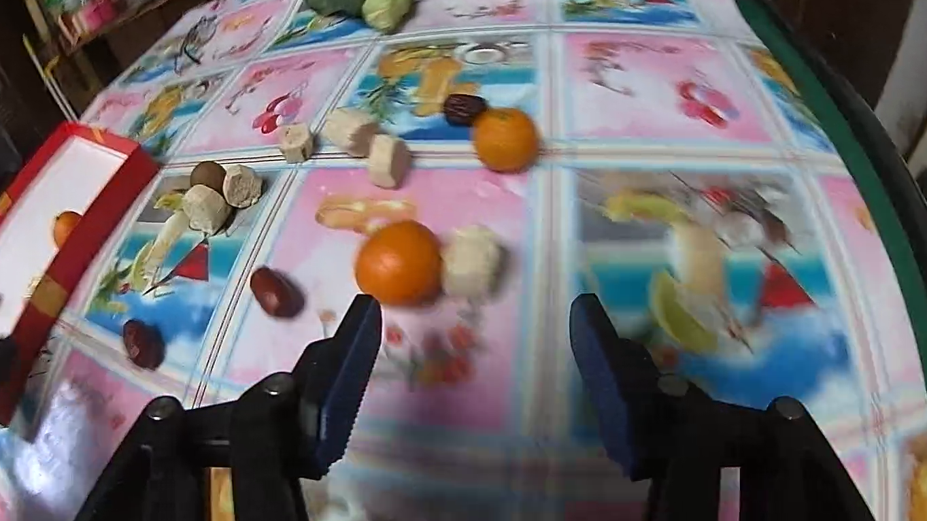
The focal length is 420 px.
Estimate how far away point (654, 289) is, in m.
0.149
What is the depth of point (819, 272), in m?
0.137
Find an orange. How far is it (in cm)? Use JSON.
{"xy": [396, 267], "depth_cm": 14.2}
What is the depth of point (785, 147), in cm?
18.8
